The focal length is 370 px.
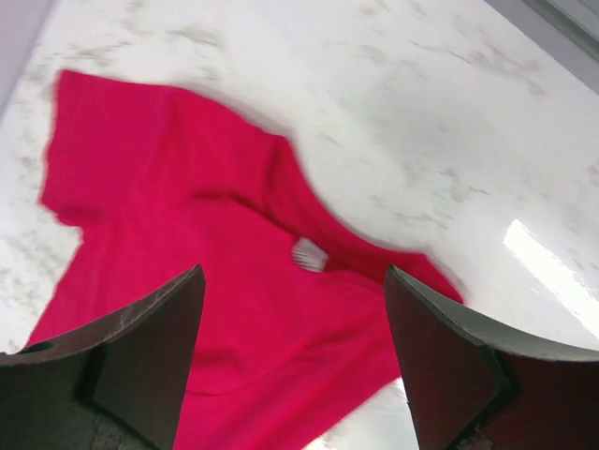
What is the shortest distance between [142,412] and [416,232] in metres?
0.216

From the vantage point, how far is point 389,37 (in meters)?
0.261

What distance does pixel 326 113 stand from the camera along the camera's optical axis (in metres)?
0.286

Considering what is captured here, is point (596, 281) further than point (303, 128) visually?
No

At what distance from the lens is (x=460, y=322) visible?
9.0cm

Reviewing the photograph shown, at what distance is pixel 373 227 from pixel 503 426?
8.44 inches

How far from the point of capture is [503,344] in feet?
0.239

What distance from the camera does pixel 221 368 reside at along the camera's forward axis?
0.339 meters

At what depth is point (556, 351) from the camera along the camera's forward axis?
0.067m

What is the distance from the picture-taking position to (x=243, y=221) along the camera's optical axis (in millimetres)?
316

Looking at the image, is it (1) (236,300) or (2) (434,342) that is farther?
(1) (236,300)

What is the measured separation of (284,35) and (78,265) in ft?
1.160

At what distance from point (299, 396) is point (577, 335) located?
0.204 meters

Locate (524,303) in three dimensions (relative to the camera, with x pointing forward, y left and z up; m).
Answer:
(0.236, -0.148, -0.050)

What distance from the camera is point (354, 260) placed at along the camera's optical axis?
283 millimetres

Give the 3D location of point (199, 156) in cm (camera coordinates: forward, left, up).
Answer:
(33.3, 8.9, 6.4)

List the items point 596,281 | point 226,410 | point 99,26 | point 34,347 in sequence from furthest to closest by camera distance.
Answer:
point 99,26 → point 226,410 → point 596,281 → point 34,347
